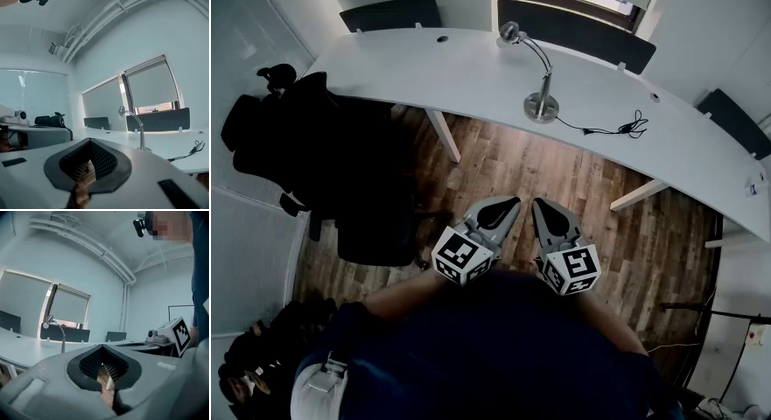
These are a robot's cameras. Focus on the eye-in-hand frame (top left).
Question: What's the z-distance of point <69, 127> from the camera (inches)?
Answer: The depth is 69.3 in.

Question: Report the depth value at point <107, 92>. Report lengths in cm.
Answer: 151.6 cm, roughly.

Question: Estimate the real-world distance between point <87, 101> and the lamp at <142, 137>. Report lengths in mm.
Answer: It comes to 1690 mm.

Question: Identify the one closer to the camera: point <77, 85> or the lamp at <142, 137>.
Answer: It looks like the lamp at <142, 137> is nearer.

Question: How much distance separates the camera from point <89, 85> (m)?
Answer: Its depth is about 1.691 m.

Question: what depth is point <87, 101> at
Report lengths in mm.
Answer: Estimated at 1961 mm.

